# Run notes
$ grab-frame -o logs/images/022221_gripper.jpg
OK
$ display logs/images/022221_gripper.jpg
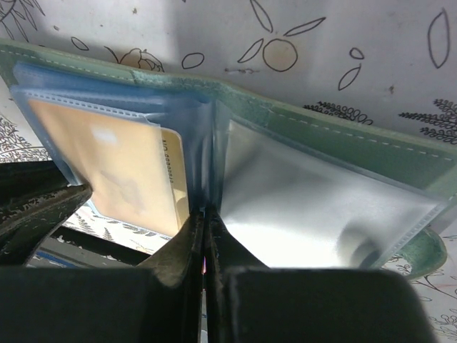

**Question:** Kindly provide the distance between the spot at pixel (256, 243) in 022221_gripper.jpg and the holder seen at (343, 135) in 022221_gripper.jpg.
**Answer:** 71 mm

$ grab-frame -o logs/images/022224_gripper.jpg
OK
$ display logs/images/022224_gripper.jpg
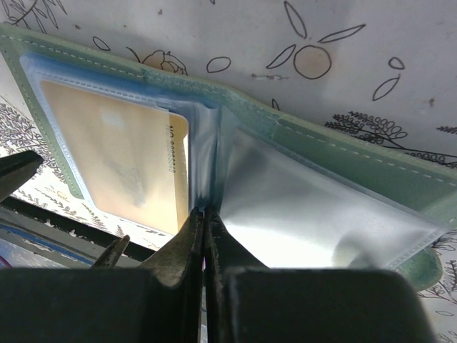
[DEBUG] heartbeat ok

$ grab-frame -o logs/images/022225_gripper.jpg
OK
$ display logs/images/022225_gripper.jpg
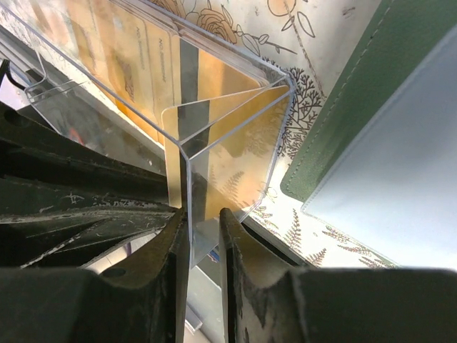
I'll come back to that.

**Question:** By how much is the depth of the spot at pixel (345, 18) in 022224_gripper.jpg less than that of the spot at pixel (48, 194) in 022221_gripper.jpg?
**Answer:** 49 mm

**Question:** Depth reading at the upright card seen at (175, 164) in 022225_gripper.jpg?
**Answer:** 122 mm

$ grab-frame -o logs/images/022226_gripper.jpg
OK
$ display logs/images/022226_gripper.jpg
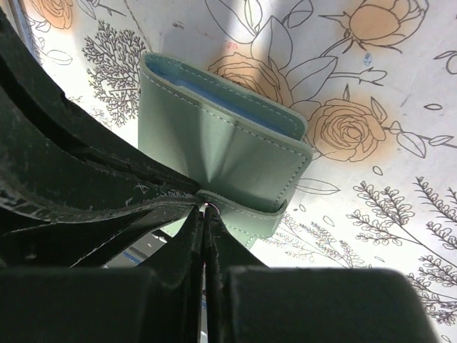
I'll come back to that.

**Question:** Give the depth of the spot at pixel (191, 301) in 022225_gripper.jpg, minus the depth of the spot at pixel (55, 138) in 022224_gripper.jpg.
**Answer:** 356 mm

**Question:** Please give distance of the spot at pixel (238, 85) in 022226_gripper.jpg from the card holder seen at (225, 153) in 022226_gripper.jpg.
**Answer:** 28 mm

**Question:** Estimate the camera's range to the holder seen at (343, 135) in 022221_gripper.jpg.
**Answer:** 90 mm

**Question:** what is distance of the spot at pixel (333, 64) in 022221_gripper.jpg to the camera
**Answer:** 81 mm

